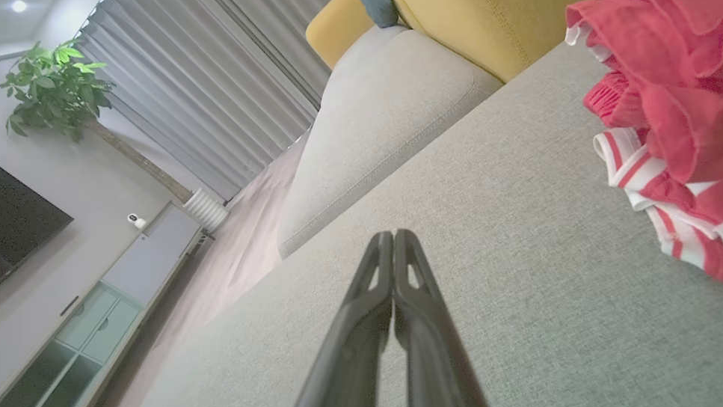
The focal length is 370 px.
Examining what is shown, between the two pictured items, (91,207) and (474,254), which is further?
(91,207)

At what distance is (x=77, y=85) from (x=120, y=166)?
29.21 inches

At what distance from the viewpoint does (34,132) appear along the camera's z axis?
10.094 ft

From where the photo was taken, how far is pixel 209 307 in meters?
2.063

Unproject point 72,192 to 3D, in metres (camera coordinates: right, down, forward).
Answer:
(-2.258, -0.084, 3.004)

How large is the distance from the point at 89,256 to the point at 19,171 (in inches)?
31.34

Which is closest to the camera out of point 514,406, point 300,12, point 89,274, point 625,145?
point 514,406

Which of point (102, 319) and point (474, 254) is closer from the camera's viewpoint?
point (474, 254)

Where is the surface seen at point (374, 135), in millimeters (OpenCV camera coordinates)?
(27, -135, 731)

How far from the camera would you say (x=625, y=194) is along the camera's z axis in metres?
0.202

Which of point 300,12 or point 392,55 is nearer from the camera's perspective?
point 392,55

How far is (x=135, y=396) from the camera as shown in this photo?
1939 millimetres

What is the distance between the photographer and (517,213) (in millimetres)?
252

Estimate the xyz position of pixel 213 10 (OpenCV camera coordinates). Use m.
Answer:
(-1.358, -1.775, 3.517)

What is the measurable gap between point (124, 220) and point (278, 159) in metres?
1.507

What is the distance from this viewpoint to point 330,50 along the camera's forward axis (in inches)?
112.12

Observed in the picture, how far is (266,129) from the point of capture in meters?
4.052

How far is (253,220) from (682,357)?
111.70 inches

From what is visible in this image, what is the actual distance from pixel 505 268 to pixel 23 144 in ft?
12.601

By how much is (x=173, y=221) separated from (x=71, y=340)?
1.234 meters

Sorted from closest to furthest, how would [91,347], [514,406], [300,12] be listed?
[514,406]
[91,347]
[300,12]

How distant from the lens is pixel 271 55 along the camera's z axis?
3.713 m

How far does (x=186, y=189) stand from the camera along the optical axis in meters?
3.658
